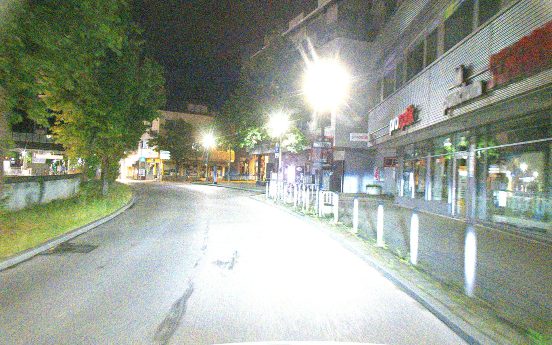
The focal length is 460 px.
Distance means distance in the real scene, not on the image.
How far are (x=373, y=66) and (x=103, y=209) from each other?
16517mm

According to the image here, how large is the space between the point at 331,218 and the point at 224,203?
8481mm

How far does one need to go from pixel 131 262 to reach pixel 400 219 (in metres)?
9.42

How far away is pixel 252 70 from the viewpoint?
38.0m

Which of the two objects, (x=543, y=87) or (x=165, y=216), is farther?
(x=165, y=216)

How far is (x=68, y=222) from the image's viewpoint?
40.6ft

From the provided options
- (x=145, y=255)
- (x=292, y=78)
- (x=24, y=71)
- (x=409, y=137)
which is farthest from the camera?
(x=292, y=78)

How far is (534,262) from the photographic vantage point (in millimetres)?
7953

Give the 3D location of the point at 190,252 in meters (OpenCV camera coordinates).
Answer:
(-1.76, 1.55, 9.12)

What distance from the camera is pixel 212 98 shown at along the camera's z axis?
74416 millimetres

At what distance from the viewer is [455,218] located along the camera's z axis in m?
15.7

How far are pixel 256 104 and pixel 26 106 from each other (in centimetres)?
2248

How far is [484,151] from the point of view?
1521cm

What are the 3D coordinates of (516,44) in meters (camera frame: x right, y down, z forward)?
(4.78, -2.42, 9.39)

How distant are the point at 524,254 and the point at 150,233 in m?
8.29

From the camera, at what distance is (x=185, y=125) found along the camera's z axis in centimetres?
6886

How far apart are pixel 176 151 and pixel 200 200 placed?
39469mm

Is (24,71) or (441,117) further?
(441,117)

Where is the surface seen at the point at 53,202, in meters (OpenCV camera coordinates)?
(-9.07, 1.24, 18.53)

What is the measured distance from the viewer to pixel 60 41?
9083 mm

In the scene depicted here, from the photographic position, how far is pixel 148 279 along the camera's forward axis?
267 inches

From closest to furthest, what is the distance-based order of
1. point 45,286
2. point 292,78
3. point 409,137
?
point 45,286 → point 409,137 → point 292,78

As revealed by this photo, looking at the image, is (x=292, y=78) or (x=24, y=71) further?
(x=292, y=78)
